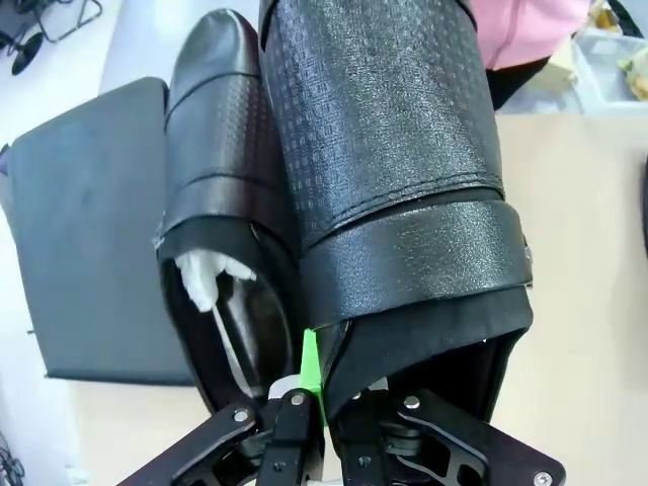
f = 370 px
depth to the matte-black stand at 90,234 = 10.7 inches
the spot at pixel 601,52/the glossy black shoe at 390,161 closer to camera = the glossy black shoe at 390,161
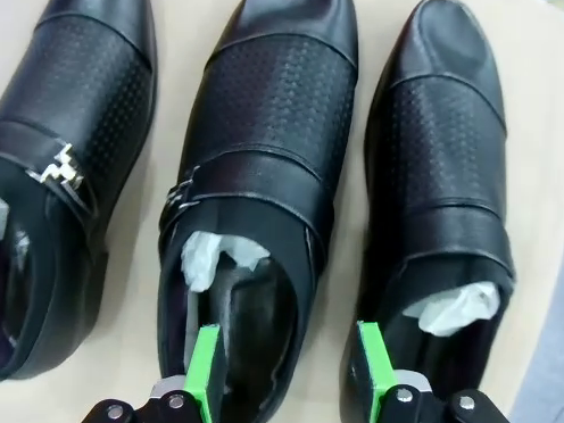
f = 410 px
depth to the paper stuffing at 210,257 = 6.8 inches
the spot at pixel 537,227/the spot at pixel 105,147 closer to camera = the spot at pixel 105,147
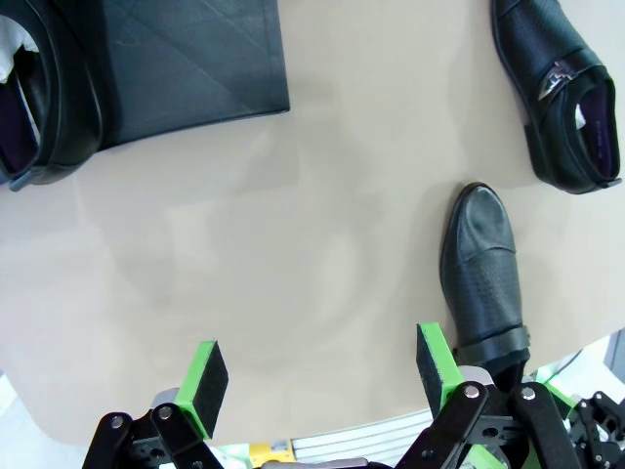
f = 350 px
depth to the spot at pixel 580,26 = 11.7 inches
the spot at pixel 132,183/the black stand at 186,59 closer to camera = the black stand at 186,59
